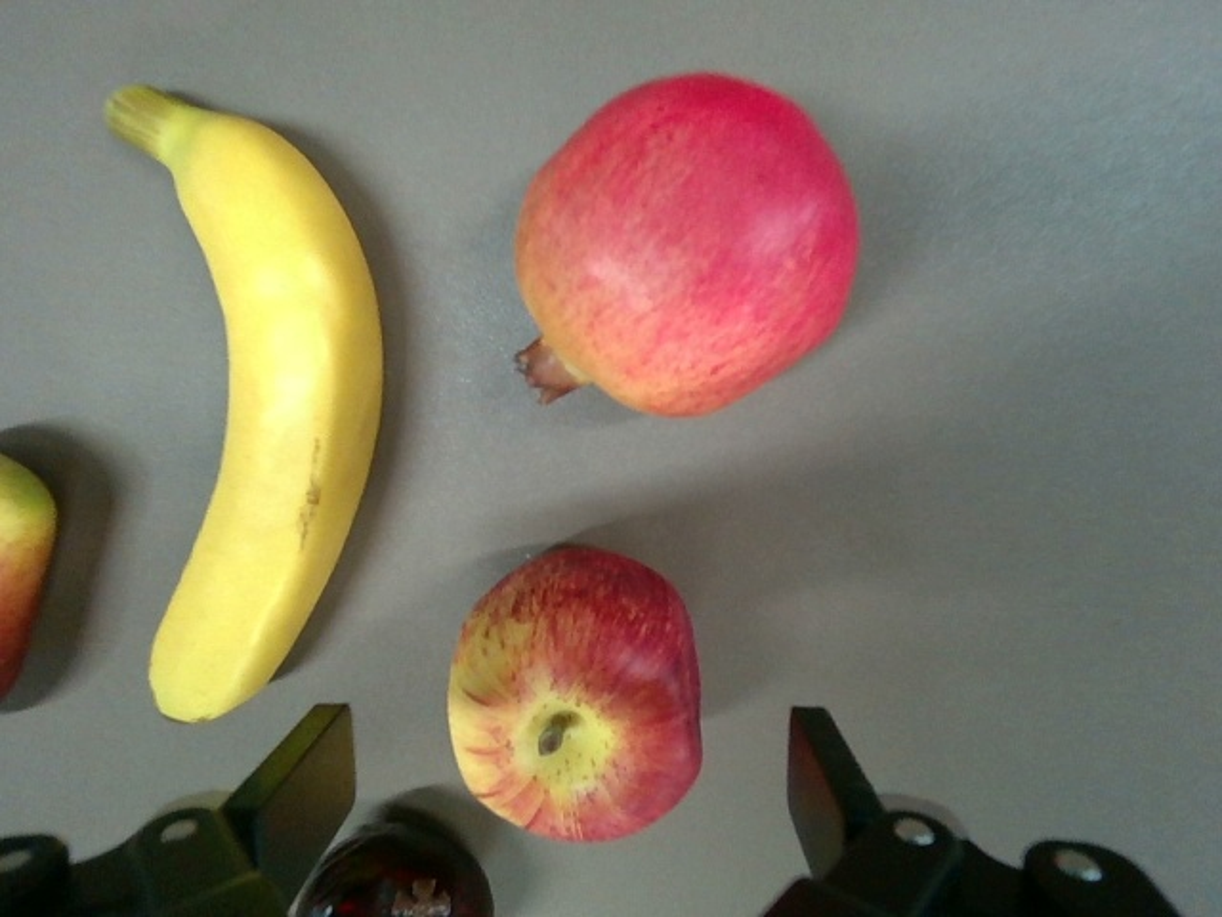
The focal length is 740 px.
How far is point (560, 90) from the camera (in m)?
0.205
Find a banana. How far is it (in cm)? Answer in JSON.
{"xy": [268, 402], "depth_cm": 19.5}
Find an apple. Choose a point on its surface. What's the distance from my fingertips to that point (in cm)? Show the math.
Where the fingertips would meet: at (570, 746), depth: about 16.4 cm
Apple: at (573, 698), depth: about 17.5 cm
Ahead = object depth - fingertip depth = 17.5 - 16.4 = 1.1 cm
Right of the fingertips: about 0.0 cm
Down from the fingertips: about -0.7 cm
Total distance = sqrt(ahead^2 + right^2 + down^2) = sqrt(1.1^2 + 0.0^2 + (-0.7)^2) = 1.3 cm
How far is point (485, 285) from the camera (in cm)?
22.0
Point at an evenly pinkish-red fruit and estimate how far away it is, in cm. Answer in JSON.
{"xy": [688, 239], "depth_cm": 14.2}
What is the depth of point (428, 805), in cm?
26.2
